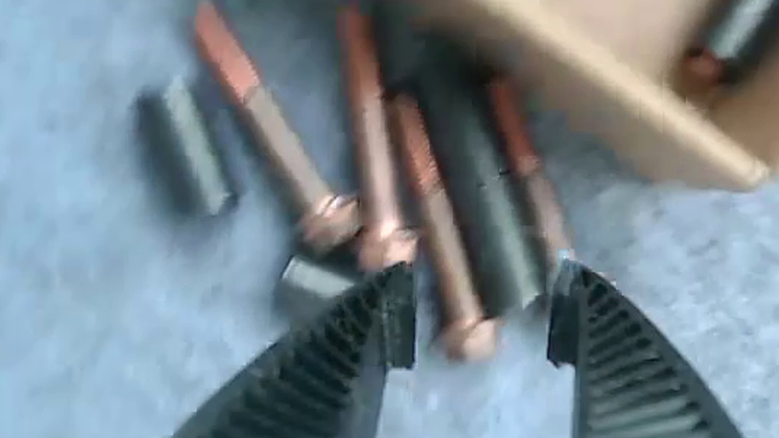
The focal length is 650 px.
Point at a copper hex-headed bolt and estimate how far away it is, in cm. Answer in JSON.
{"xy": [328, 221], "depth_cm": 17.0}
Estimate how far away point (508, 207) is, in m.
0.173
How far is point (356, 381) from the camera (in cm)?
9.5
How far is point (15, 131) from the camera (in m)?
0.174
